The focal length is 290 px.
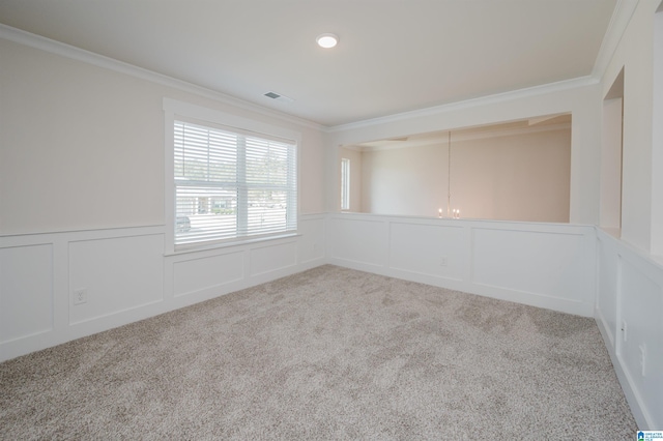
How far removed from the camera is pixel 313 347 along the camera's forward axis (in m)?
2.35

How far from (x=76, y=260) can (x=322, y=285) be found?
2.61 m

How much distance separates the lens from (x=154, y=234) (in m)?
2.98

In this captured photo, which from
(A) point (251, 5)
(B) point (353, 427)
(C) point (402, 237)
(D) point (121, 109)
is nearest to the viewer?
(B) point (353, 427)

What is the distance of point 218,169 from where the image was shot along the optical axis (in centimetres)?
352

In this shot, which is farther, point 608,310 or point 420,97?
point 420,97

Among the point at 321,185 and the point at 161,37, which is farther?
the point at 321,185

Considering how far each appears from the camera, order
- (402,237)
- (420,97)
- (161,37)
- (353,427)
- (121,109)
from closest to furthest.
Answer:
(353,427), (161,37), (121,109), (420,97), (402,237)

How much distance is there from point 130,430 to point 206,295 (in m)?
1.99

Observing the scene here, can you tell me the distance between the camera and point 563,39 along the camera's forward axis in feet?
7.30

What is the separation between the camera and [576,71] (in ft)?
9.14

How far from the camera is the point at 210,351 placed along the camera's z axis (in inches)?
89.7

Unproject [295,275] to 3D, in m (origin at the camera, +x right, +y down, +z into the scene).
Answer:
(-0.55, 0.85, 4.47)

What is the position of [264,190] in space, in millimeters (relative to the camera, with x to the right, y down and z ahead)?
(-950, -420, 4156)

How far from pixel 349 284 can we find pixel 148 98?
3156mm

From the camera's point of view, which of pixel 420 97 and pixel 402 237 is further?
pixel 402 237

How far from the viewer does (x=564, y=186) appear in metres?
4.73

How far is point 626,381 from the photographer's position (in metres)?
1.73

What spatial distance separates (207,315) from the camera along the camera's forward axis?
2.99 m

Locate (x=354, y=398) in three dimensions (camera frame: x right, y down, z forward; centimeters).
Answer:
(14, 106, 175)

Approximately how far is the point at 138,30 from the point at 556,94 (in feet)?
12.8

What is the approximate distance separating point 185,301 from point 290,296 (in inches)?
45.7

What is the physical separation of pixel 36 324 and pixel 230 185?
83.8 inches
